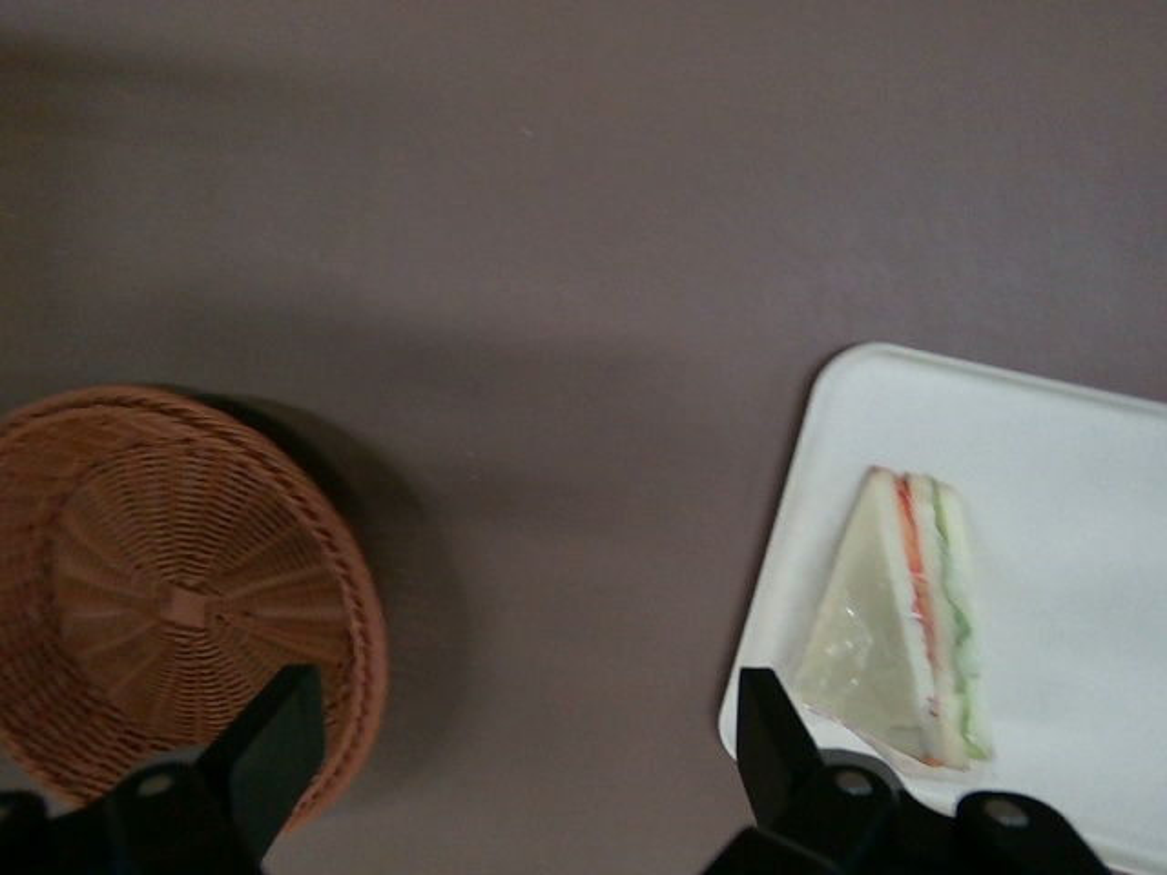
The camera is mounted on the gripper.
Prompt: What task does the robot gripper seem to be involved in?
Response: It seems to be moving a wrapped sandwich between a white tray and a wicker basket.

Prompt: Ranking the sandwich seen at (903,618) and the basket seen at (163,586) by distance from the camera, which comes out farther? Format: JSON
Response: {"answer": "basket"}

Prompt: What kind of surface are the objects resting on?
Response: A plain greyish-brown flat surface

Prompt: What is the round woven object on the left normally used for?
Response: It is normally used for holding or carrying items such as bread or fruit.

